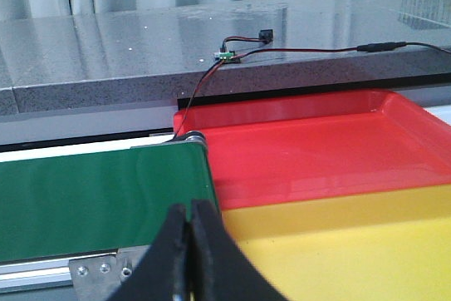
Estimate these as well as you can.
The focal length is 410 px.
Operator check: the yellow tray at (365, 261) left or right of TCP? Right.
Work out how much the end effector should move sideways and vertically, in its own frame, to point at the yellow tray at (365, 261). 146 mm to the right and 160 mm down.
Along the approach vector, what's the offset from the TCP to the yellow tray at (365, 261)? Approximately 188 mm.
